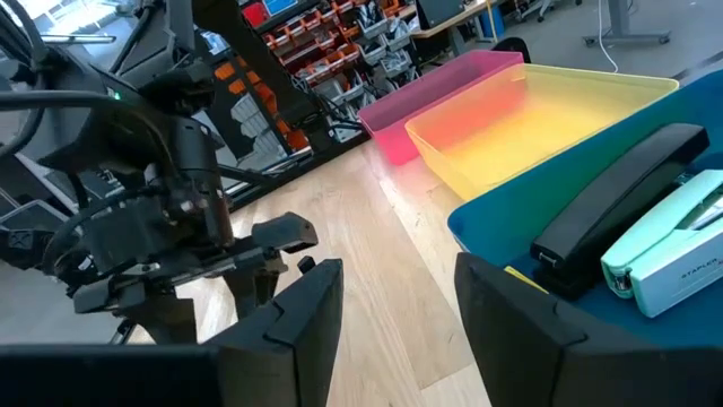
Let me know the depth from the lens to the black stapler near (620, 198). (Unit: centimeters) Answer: ~24.6 centimeters
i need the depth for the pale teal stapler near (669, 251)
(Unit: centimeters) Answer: ~21.3 centimeters
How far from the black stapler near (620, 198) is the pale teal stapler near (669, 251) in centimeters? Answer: ~4.7 centimeters
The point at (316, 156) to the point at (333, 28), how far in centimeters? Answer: ~175.7 centimeters
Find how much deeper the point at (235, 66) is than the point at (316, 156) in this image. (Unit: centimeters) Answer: ~182.4 centimeters
